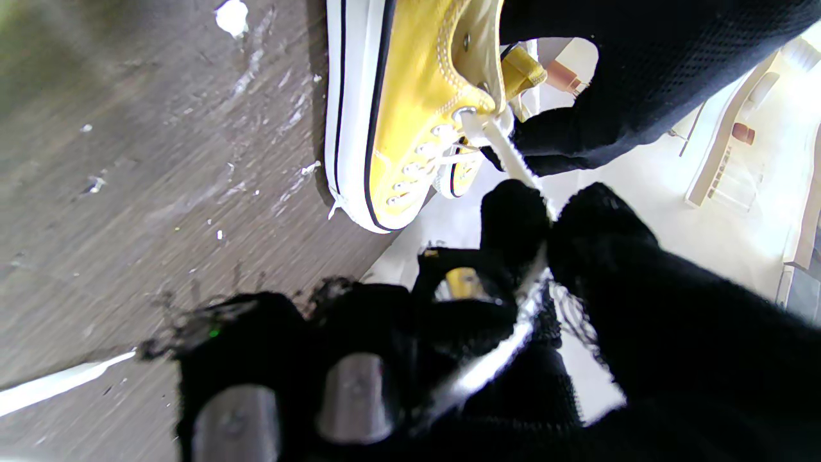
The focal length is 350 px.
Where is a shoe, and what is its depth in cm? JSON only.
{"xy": [414, 79], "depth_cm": 16.0}
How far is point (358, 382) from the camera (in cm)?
6.4
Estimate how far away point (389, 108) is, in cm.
17.7
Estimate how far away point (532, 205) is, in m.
0.093
